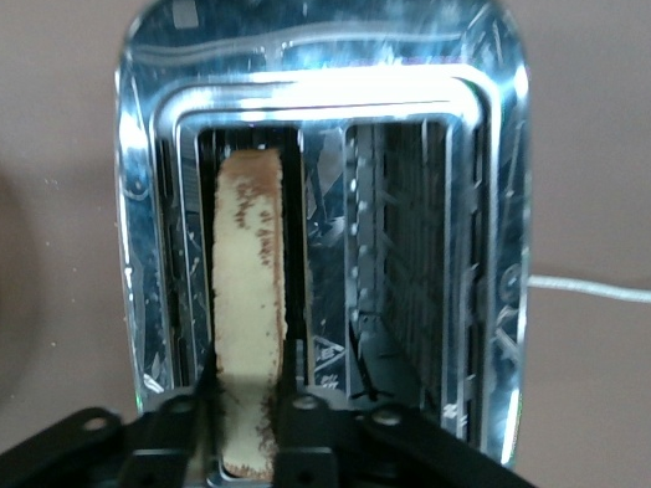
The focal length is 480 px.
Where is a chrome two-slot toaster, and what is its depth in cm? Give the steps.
Position in the image: (378, 71)
Opposite edges: (119, 212), (528, 212)
Apparent size = 528 - 119 = 409 px
Physical size ≈ 15.0 cm
Depth = focal length · physical size / apparent size = 480 · 15.0 / 409 = 17.6 cm
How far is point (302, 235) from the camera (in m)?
0.179
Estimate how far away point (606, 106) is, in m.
0.345
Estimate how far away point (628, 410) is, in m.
0.383
